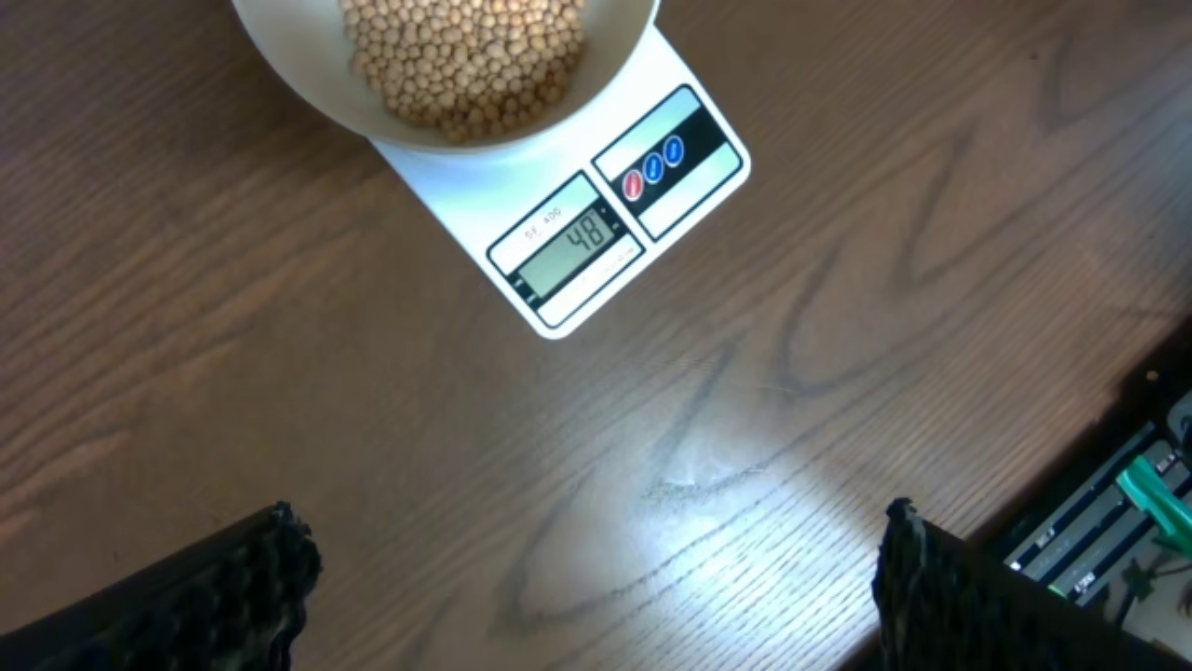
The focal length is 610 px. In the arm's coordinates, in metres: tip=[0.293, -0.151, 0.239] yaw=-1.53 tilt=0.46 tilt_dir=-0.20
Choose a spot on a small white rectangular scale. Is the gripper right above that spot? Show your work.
Small white rectangular scale: at (565, 213)
Spot straight below the gripper: (548, 392)
Offset right in the image ≈ 0.008 m
Offset up in the image ≈ 0.096 m
Image right, in the arm's axes = (cos(yaw), sin(yaw)) = (cos(-1.53), sin(-1.53)) = (0.041, -0.999)
Image up, in the arm's axes = (-sin(yaw), cos(yaw)) = (0.999, 0.041)
Move = offset right × image right + offset up × image up = 0.008 × (0.041, -0.999) + 0.096 × (0.999, 0.041) = (0.096, -0.004) m
Target = tip + move = (0.293, -0.151) + (0.096, -0.004) = (0.389, -0.155) m
Distance to move = √(0.096² + (-0.004)²) = 0.096 m
Lined up (within 0.02 m)? 0.096 ≥ 0.02, so no
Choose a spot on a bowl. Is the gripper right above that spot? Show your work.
Bowl: at (321, 49)
Spot straight below the gripper: (548, 392)
Offset right in the image ≈ -0.102 m
Offset up in the image ≈ 0.156 m
Image right, in the arm's axes = (cos(yaw), sin(yaw)) = (cos(-1.53), sin(-1.53)) = (0.041, -0.999)
Image up, in the arm's axes = (-sin(yaw), cos(yaw)) = (0.999, 0.041)
Move = offset right × image right + offset up × image up = -0.102 × (0.041, -0.999) + 0.156 × (0.999, 0.041) = (0.152, 0.108) m
Target = tip + move = (0.293, -0.151) + (0.152, 0.108) = (0.445, -0.043) m
Distance to move = √(0.152² + 0.108²) = 0.186 m
Lined up (within 0.02 m)? 0.186 ≥ 0.02, so no
